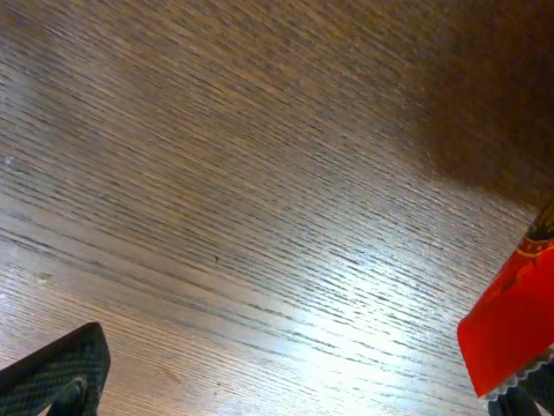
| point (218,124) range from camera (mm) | 108 |
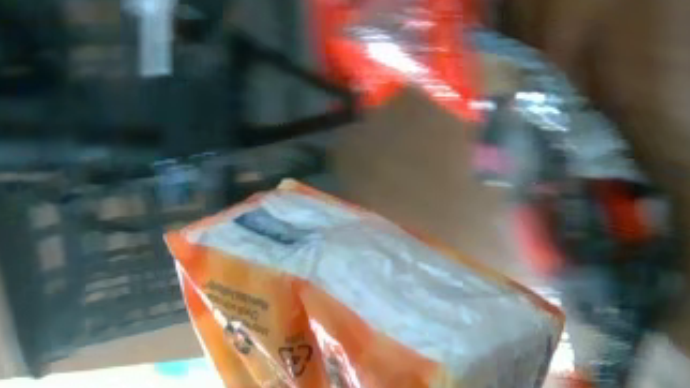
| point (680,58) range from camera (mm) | 187 |
